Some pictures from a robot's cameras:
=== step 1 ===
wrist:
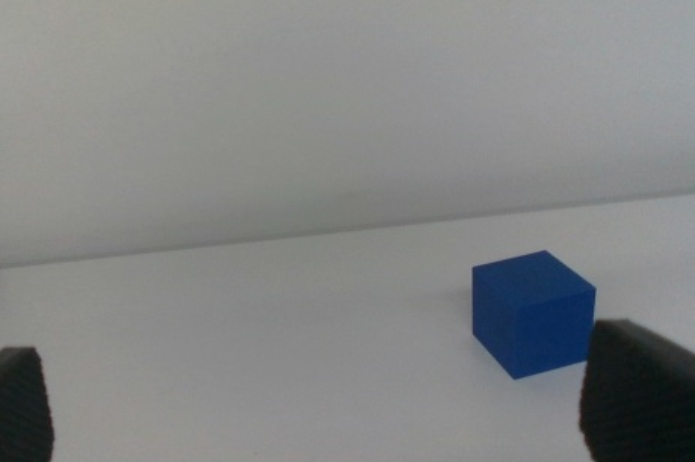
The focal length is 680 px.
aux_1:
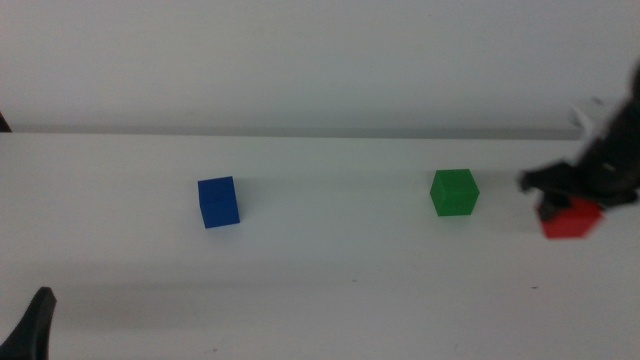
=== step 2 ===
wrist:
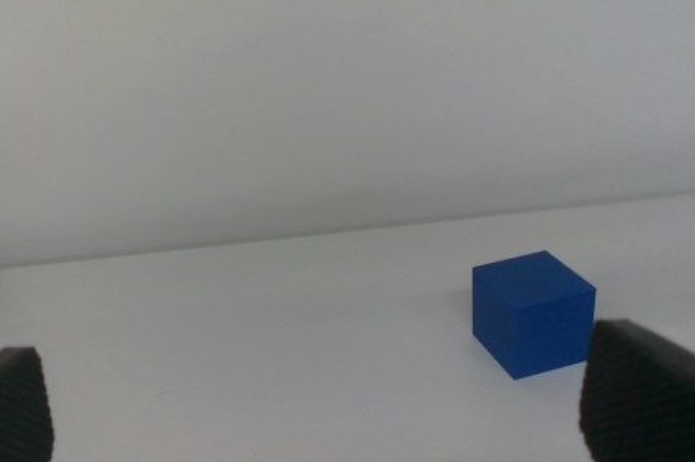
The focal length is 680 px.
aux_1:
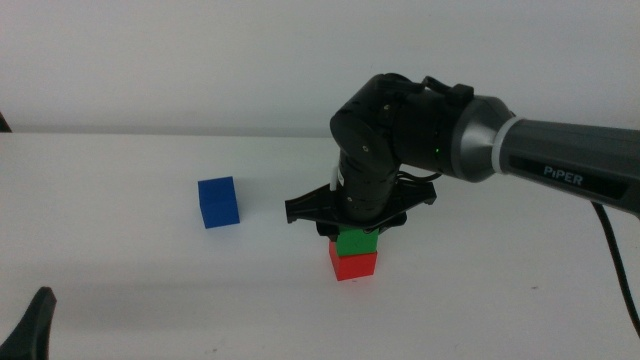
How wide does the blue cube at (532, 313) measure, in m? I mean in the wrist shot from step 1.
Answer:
Probably around 0.075 meters.
